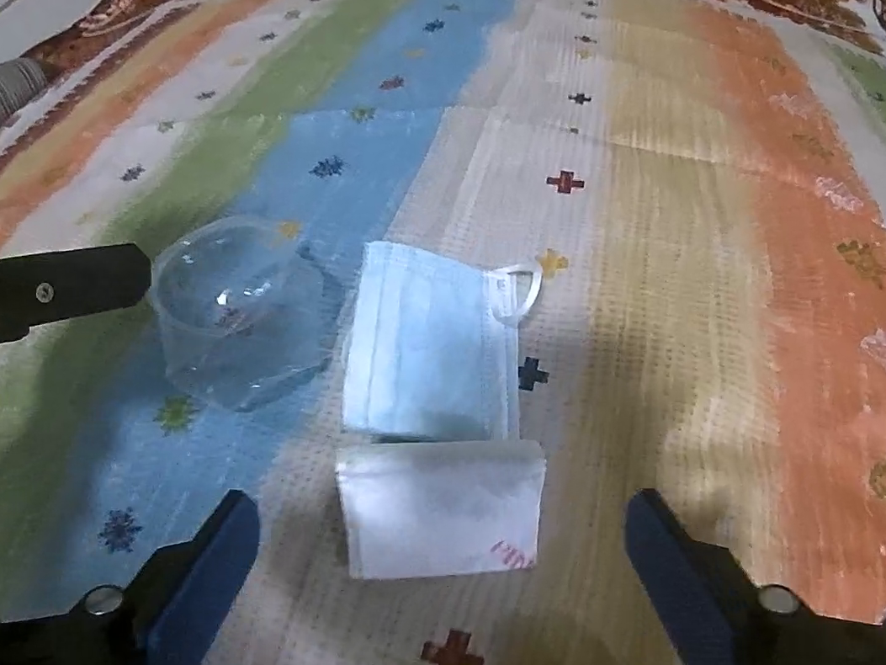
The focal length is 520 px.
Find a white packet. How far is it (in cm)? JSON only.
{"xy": [441, 506], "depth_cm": 15.6}
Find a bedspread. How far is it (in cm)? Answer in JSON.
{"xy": [824, 248], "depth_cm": 23.5}
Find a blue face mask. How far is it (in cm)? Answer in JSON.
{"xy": [430, 342], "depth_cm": 20.3}
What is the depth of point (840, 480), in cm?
16.7
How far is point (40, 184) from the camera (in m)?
0.37
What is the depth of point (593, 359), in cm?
20.9
